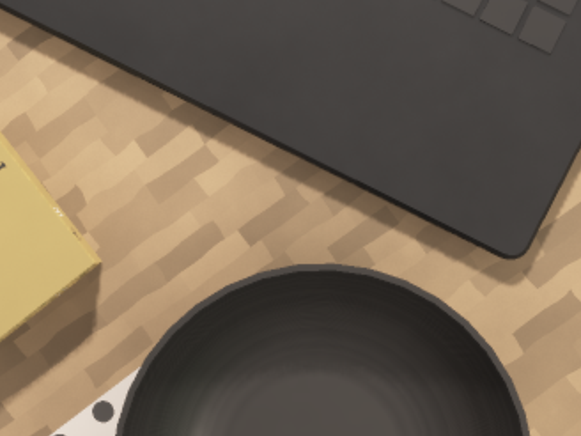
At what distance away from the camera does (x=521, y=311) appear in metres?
0.65

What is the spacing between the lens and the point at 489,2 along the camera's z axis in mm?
640

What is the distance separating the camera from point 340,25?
63.8cm

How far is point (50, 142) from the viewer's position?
0.64 m

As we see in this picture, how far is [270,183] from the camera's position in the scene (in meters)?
0.65

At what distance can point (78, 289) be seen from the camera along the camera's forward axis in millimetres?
645

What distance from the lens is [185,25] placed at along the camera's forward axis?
0.64 meters
